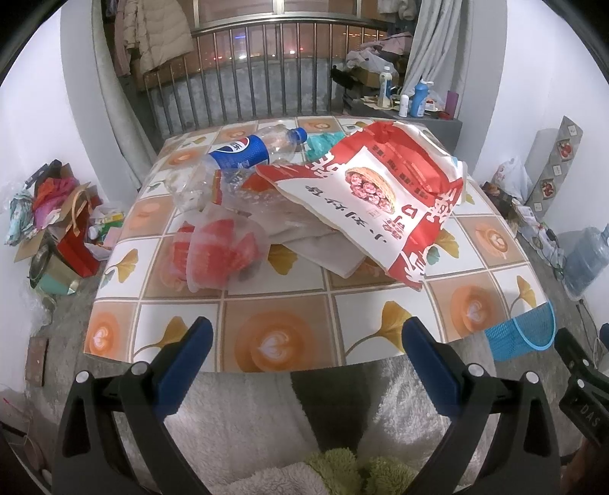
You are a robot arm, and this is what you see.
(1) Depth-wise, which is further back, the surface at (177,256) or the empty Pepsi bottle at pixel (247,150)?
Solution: The empty Pepsi bottle at pixel (247,150)
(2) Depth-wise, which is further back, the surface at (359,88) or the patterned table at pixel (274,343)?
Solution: The surface at (359,88)
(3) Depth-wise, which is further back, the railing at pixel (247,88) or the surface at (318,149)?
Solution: The railing at pixel (247,88)
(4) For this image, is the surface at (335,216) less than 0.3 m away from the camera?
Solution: Yep
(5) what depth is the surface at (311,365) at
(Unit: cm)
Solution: 17.0 cm
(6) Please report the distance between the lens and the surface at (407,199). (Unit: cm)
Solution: 24.7 cm
